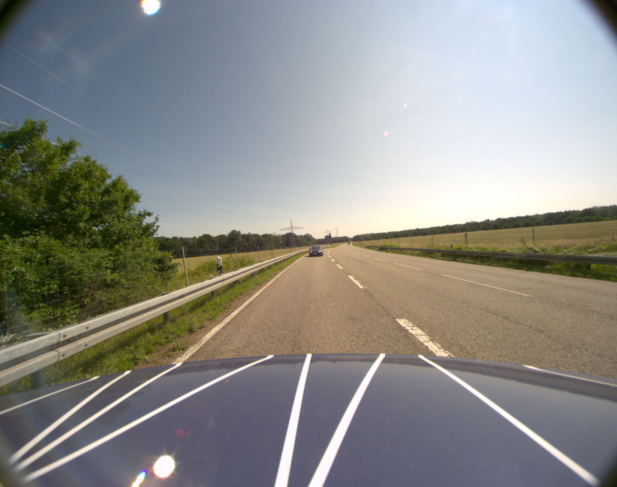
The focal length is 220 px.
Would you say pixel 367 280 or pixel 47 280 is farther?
pixel 367 280

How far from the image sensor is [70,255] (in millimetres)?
6117

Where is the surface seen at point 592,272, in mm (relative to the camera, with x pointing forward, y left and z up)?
(8465, -11041, -1043)

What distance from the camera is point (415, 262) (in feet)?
56.7

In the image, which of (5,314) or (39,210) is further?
(39,210)

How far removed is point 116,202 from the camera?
7051 mm

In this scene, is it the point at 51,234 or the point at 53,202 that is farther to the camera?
the point at 51,234

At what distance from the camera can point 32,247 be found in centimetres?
526

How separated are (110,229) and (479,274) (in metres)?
15.2

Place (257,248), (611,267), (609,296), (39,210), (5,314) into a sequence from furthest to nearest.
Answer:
1. (257,248)
2. (611,267)
3. (609,296)
4. (39,210)
5. (5,314)

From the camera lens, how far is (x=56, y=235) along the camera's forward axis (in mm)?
6688

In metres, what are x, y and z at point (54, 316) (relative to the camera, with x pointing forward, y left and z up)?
(4.88, 5.74, -1.59)

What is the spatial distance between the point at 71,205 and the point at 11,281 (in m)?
3.11

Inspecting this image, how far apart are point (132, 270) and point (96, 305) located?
4.01 ft

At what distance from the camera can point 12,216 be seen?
5.06 meters

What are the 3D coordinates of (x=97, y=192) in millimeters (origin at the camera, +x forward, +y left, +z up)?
(7099, 6958, 1766)

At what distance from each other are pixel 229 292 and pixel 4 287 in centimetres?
474

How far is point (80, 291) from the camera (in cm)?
508

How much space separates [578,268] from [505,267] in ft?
8.77

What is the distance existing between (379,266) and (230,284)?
36.0 ft

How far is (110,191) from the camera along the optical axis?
7308 mm

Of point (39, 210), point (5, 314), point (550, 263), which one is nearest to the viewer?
point (5, 314)

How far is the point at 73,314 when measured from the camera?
4787 mm
